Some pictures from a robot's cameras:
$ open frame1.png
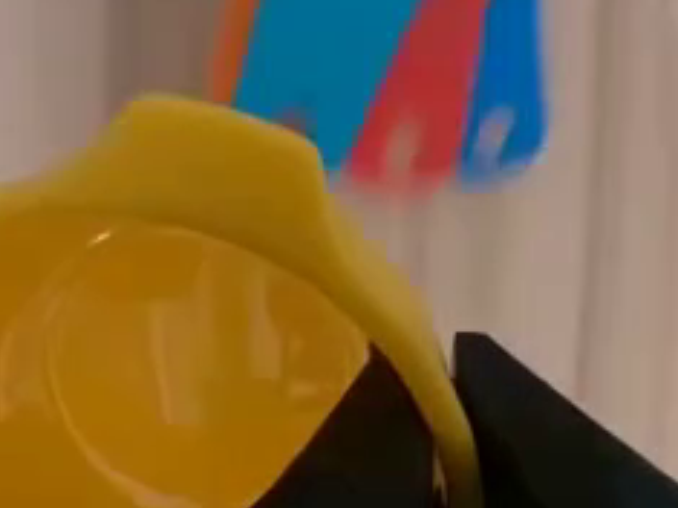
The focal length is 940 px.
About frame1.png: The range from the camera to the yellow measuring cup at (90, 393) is 12.3 centimetres.
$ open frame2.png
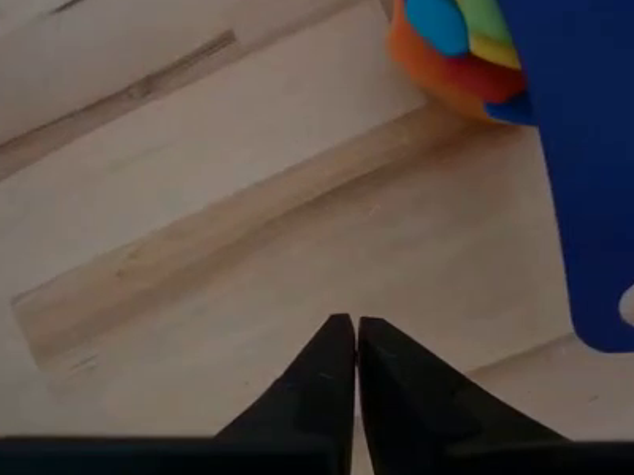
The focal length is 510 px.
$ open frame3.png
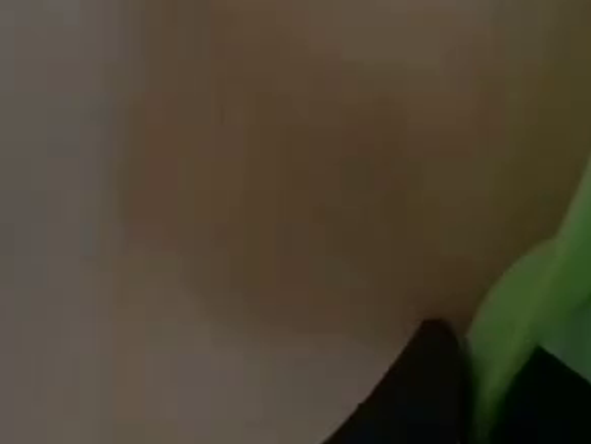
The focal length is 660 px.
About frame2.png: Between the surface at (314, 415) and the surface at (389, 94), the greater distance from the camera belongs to the surface at (389, 94).
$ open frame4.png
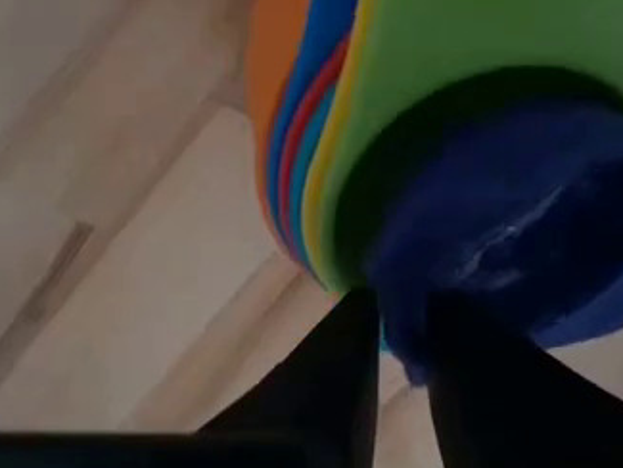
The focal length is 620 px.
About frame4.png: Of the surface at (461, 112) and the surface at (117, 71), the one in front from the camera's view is the surface at (461, 112).
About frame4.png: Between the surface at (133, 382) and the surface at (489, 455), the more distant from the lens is the surface at (133, 382).
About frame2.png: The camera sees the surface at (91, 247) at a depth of 19.5 centimetres.
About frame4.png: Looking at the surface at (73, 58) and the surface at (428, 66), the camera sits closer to the surface at (428, 66).
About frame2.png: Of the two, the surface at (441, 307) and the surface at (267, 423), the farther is the surface at (441, 307).
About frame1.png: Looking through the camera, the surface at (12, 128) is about 26.1 centimetres away.
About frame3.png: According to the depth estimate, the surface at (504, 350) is 8.6 centimetres from the camera.
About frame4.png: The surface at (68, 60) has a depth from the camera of 14.4 centimetres.
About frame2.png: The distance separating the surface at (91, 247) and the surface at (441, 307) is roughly 13.3 centimetres.
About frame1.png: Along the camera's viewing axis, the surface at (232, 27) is 21.6 centimetres out.
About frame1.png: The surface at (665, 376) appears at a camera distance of 29.9 centimetres.
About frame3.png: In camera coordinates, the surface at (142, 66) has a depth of 10.0 centimetres.
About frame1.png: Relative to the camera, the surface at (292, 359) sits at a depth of 12.1 centimetres.
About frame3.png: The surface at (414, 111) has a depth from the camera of 10.6 centimetres.
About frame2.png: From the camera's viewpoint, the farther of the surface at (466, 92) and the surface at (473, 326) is the surface at (473, 326).
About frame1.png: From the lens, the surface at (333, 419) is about 8.2 centimetres away.
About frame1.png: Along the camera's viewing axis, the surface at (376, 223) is 27.9 centimetres out.
